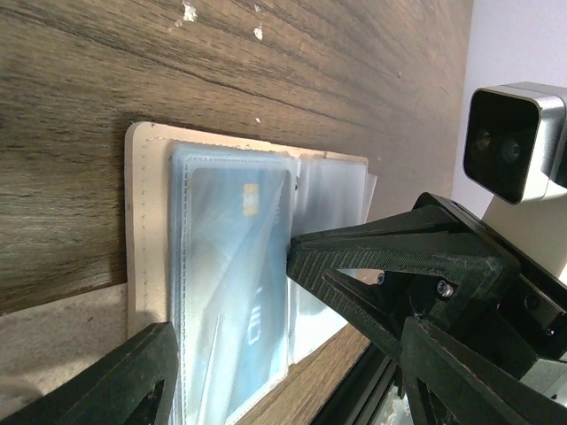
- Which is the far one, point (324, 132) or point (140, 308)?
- point (324, 132)
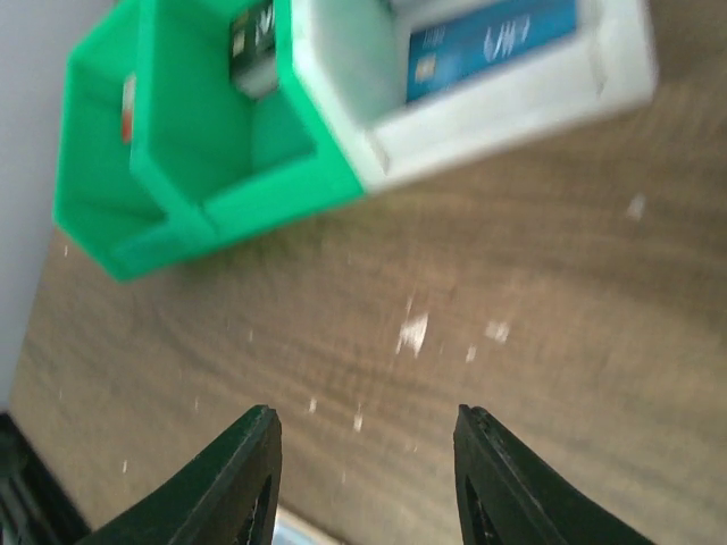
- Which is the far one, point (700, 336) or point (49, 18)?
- point (49, 18)
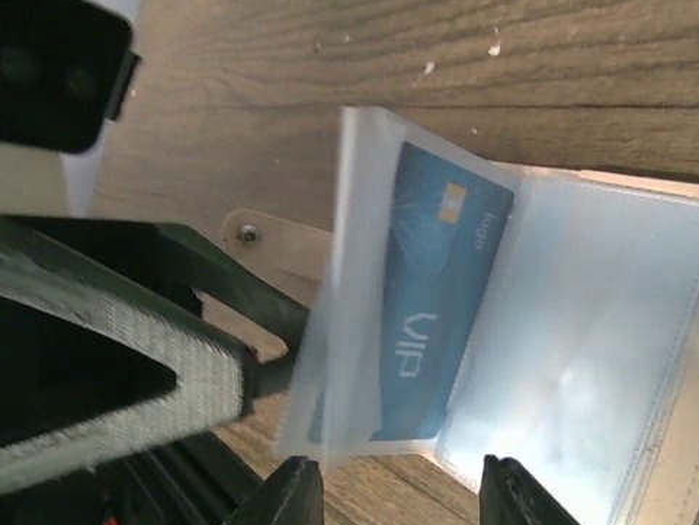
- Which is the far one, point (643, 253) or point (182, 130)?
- point (182, 130)
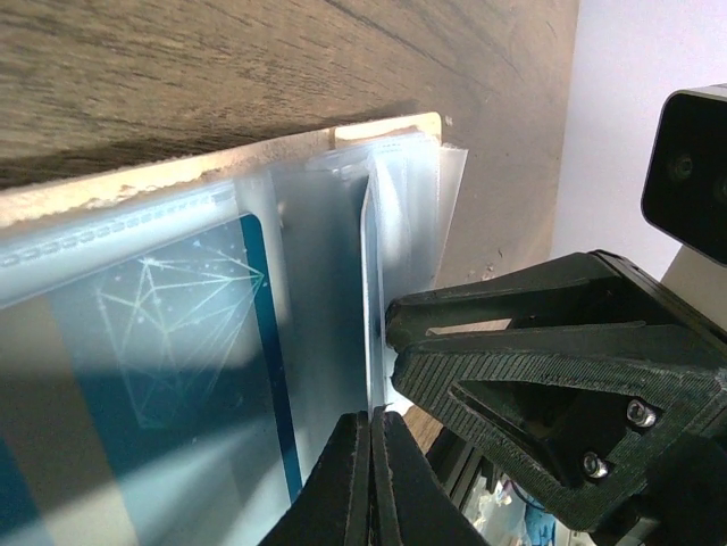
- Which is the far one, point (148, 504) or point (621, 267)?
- point (621, 267)
